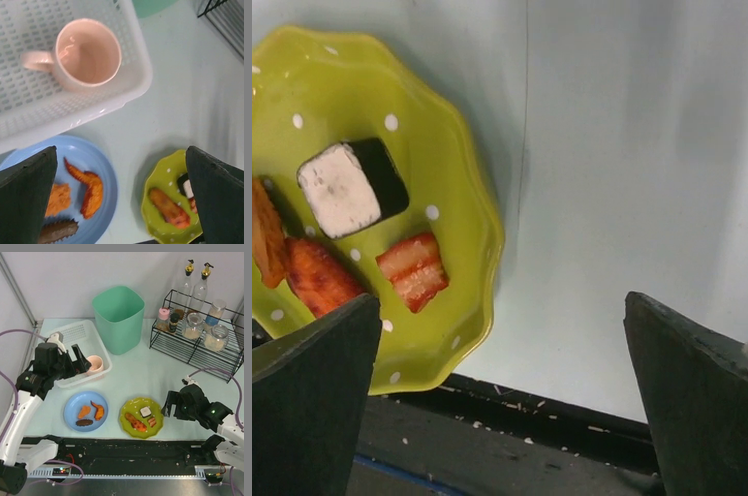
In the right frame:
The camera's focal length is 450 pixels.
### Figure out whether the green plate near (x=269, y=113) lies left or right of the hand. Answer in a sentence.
Relative to the gripper, the green plate near (x=269, y=113) is on the left.

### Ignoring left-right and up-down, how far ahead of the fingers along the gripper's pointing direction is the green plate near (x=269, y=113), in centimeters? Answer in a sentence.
The approach depth from the fingertips to the green plate near (x=269, y=113) is about 12.8 centimeters.

